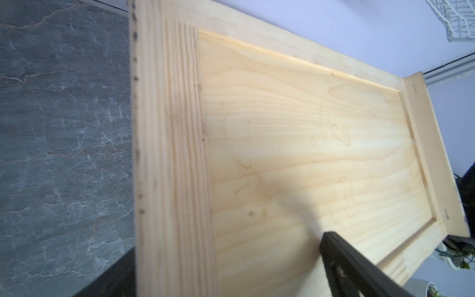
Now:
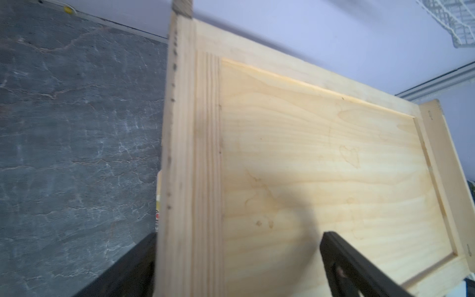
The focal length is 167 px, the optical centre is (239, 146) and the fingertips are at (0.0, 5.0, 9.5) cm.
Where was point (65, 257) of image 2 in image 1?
[43, 256]
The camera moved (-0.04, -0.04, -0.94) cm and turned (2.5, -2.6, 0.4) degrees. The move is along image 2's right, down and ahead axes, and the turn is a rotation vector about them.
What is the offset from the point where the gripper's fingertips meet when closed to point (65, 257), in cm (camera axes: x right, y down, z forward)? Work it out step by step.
Same point in image 1: (43, 256)
Lens distortion: small
Without the rotation = (43, 256) rotated by (-2.5, 2.6, -0.4) degrees = (56, 262)
Disparity in x = 56 - 65 = -9 px, too small to triangulate
Estimated depth ≈ 19.9 cm
Right of the camera ≈ -20.8 cm
Down from the camera ≈ 12.4 cm
From the fingertips = (right, down, depth) - fingertips = (-20.8, 12.4, 19.9) - (0.0, 5.0, 9.5) = (-20.8, 7.4, 10.4) cm
If I closed now, would that point be between the fingertips? no
